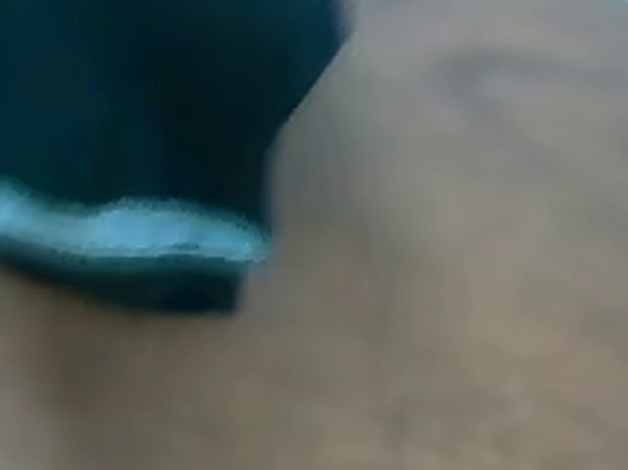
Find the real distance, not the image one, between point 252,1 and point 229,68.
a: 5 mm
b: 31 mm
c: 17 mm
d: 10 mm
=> b
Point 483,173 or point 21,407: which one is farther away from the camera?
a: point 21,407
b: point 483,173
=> b
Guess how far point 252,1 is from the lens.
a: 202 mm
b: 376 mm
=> b
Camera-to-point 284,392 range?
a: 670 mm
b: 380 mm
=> b
